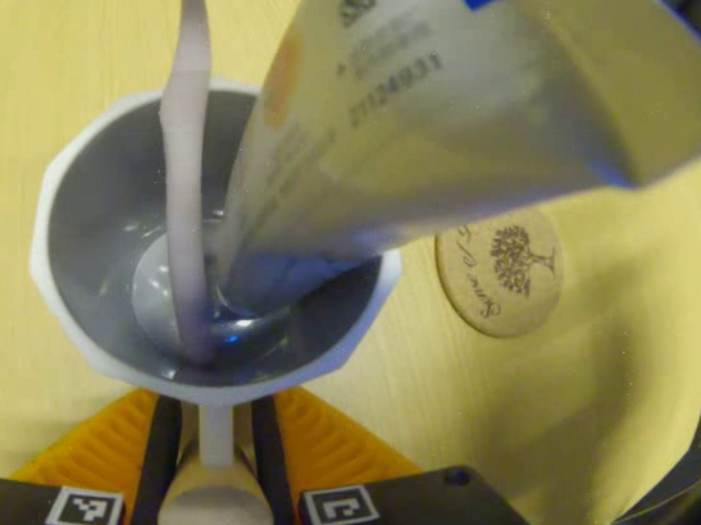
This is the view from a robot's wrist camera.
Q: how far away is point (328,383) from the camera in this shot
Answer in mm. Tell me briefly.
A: The z-distance from the camera to point (328,383) is 184 mm.
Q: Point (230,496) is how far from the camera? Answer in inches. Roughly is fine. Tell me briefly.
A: Point (230,496) appears at a camera distance of 3 in.
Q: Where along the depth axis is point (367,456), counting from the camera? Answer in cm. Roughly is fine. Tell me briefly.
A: The z-distance from the camera to point (367,456) is 10 cm.
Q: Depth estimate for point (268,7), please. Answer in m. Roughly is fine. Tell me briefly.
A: Looking through the camera, point (268,7) is about 0.23 m away.
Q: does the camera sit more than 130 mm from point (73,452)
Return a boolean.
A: False
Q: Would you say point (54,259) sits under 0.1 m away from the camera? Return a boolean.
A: True
